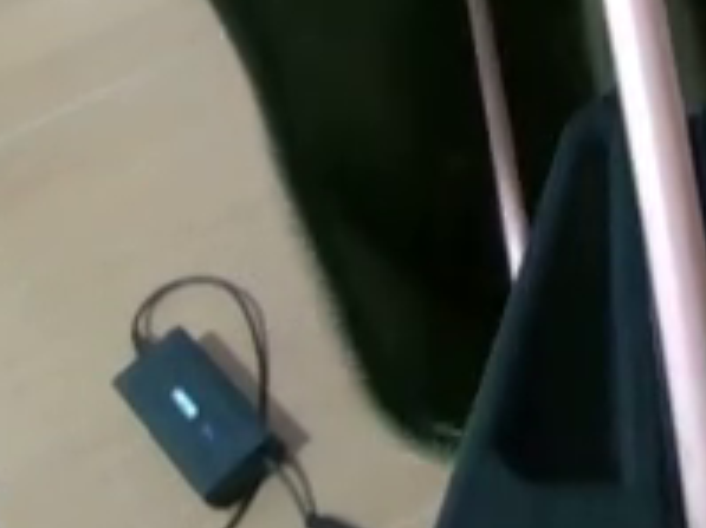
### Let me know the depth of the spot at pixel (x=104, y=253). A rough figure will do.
around 1.6 meters

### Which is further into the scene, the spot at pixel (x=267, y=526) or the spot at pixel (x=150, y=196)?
the spot at pixel (x=150, y=196)

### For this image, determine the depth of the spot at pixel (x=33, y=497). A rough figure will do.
around 1.4 meters

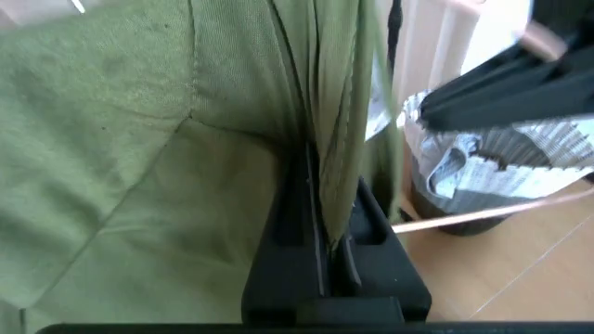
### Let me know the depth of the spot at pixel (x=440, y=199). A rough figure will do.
around 1.0 meters

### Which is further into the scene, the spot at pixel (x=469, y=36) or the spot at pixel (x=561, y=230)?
the spot at pixel (x=469, y=36)

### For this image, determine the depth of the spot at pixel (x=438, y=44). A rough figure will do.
around 1.3 meters

